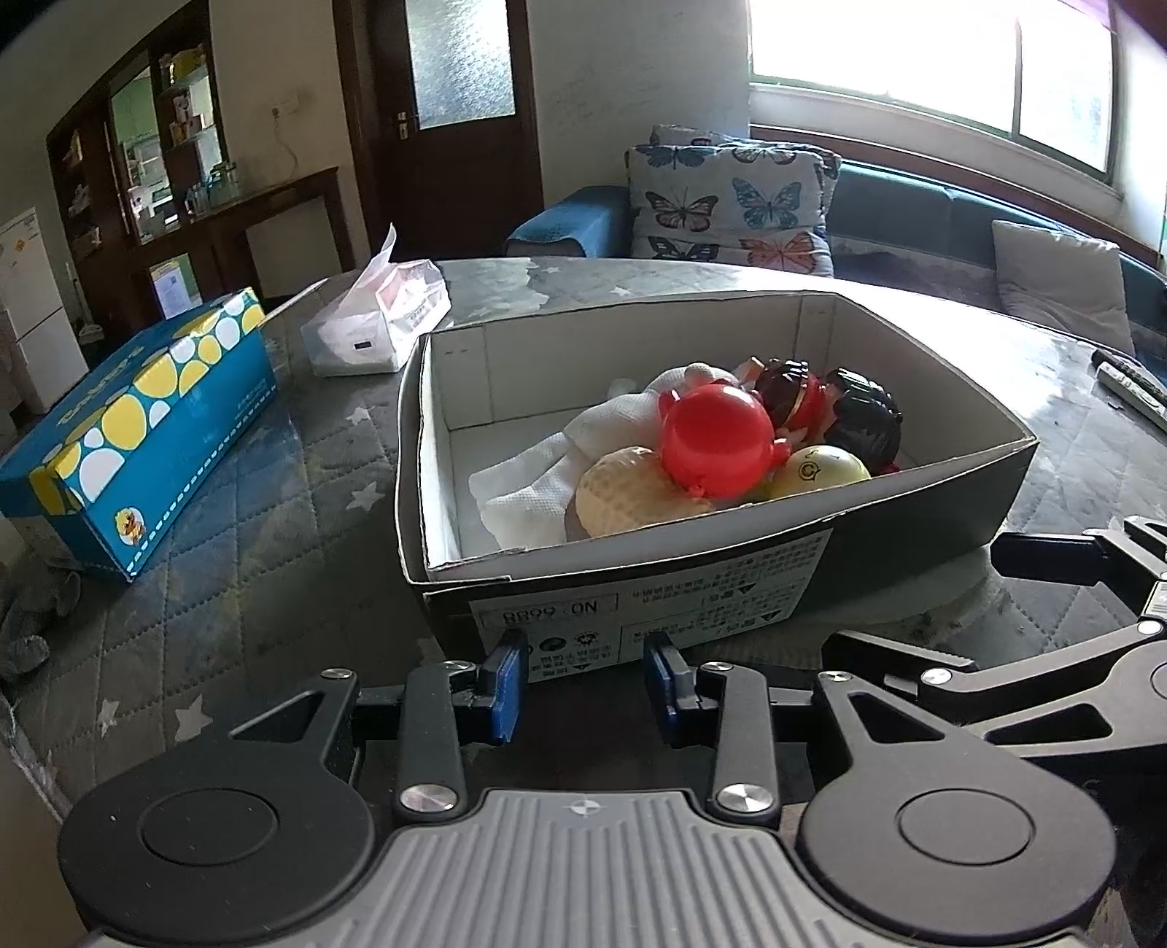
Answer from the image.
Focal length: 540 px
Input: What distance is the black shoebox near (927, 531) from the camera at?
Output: 198 mm
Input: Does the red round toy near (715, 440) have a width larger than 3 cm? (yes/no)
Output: yes
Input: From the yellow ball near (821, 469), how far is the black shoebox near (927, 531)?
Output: 55 mm
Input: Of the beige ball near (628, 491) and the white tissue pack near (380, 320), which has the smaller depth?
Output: the beige ball
